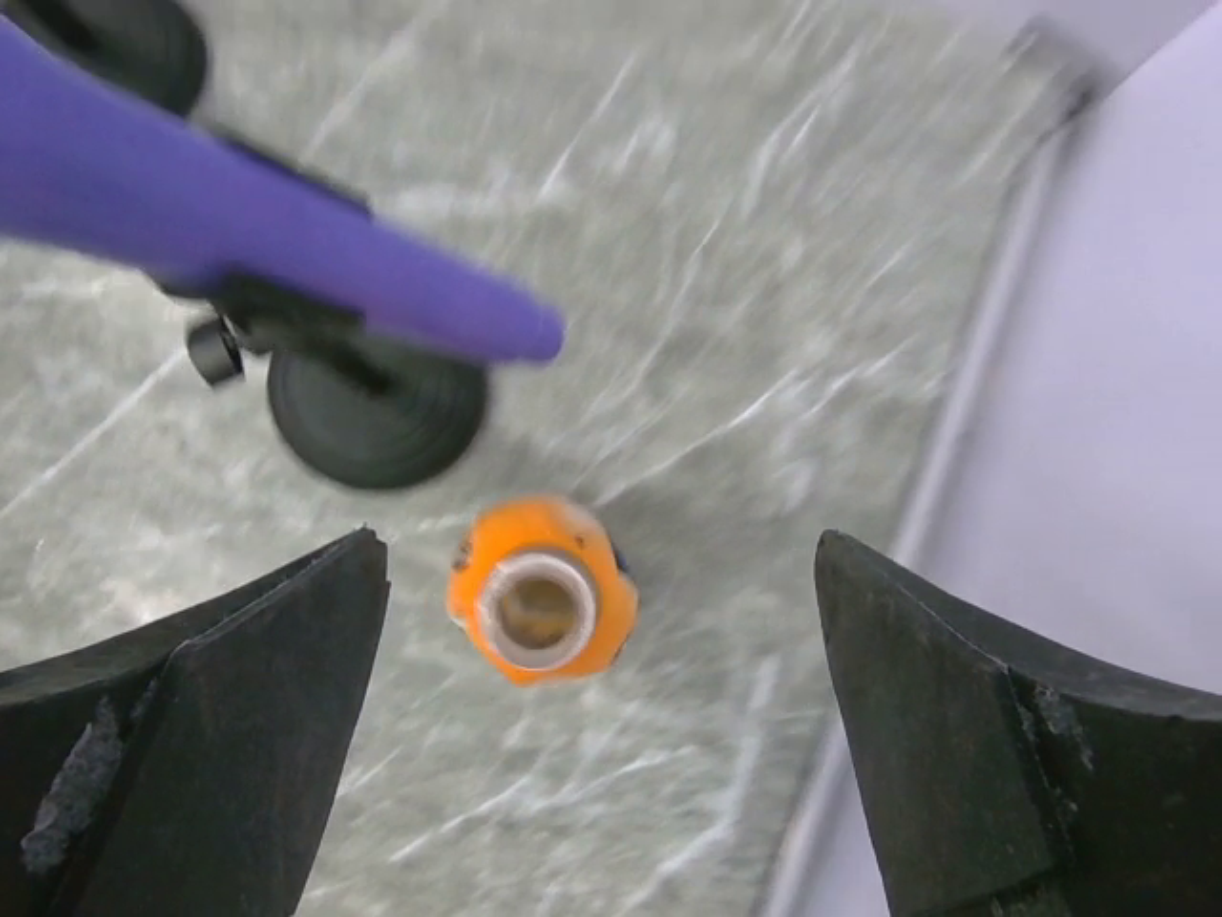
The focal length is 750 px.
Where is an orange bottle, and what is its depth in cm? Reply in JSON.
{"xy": [541, 597], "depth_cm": 20.2}
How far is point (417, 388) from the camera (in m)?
0.392
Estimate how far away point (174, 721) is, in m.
0.082
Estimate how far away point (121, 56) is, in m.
0.397
